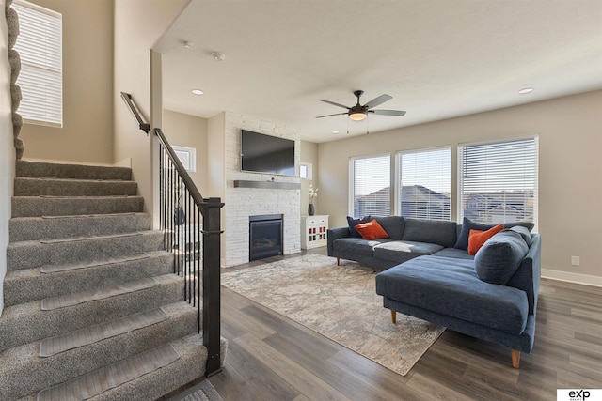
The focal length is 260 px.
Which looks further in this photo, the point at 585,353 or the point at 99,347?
the point at 585,353

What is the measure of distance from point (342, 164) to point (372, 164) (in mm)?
883

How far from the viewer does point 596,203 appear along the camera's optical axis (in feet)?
12.0

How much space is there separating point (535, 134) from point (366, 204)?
11.1ft

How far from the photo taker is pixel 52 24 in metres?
3.73

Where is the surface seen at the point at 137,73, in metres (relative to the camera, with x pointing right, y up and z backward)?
(-2.04, 1.59, -3.20)

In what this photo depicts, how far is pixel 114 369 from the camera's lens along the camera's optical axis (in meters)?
1.58

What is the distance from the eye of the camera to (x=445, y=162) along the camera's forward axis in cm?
516

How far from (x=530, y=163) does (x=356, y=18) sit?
396 centimetres

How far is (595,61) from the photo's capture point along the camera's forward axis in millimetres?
2920

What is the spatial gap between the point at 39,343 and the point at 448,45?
412 centimetres

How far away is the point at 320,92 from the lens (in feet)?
12.8

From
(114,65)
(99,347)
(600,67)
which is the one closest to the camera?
(99,347)

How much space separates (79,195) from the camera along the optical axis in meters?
2.83

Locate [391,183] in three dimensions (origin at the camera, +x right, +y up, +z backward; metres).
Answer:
(2.10, 0.39, -5.92)

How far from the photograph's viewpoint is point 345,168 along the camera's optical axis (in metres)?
6.85

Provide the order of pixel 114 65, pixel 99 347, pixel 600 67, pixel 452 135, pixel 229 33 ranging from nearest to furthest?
1. pixel 99 347
2. pixel 229 33
3. pixel 600 67
4. pixel 114 65
5. pixel 452 135

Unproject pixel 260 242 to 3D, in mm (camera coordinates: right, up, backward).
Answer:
(-842, -871, -5258)

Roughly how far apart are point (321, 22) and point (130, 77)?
275 centimetres

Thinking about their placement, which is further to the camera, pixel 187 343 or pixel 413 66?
pixel 413 66

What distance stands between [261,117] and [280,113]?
0.53m

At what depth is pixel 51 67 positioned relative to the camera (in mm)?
3719

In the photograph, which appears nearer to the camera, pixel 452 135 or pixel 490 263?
pixel 490 263
